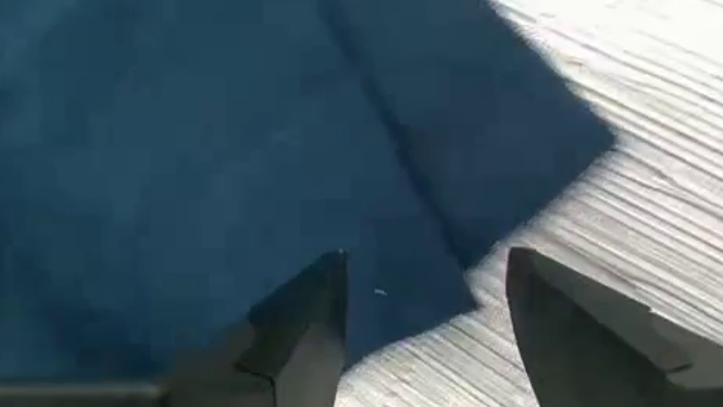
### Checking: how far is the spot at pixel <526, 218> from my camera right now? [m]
0.111m.

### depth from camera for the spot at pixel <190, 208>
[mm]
147mm.

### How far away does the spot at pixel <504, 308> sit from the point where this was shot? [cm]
11.6cm.

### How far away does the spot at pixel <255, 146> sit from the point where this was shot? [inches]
5.4in.

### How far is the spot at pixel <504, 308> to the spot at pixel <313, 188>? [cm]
5.5cm.

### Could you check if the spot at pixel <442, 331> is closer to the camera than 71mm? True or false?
False.

